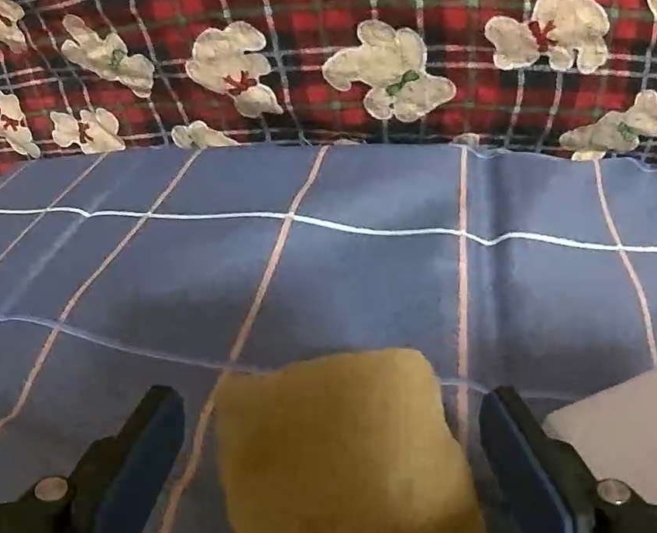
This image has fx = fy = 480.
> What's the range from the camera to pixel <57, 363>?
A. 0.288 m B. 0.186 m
B
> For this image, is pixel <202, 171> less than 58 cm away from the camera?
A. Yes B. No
A
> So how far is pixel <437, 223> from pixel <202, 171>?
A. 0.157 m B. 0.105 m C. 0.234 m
A
